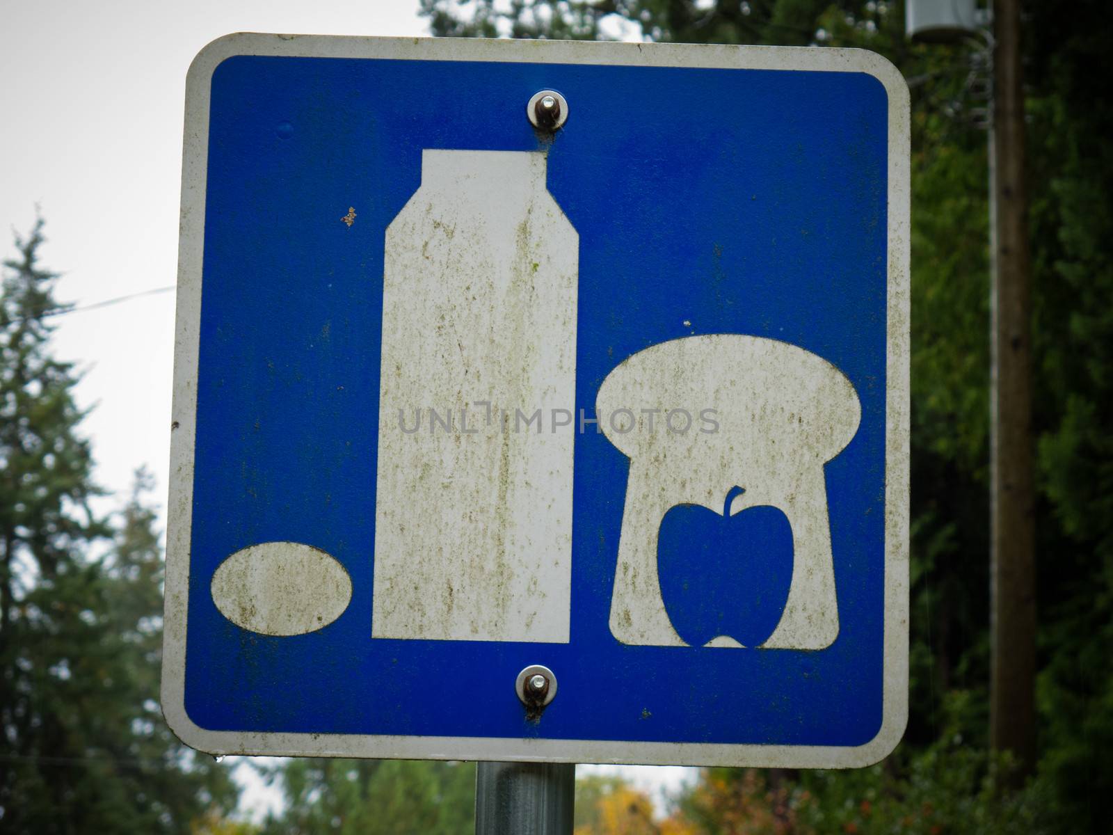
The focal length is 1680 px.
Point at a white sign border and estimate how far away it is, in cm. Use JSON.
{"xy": [545, 746], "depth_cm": 104.5}
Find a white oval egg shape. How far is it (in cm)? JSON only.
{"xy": [282, 588], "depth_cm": 105.7}
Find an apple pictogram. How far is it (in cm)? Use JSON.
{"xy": [725, 570], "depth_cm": 105.2}
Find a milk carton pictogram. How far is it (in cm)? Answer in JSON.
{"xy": [476, 391], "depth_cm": 106.0}
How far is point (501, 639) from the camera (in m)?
1.050
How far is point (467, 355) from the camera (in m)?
1.064
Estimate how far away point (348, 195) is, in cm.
109.0
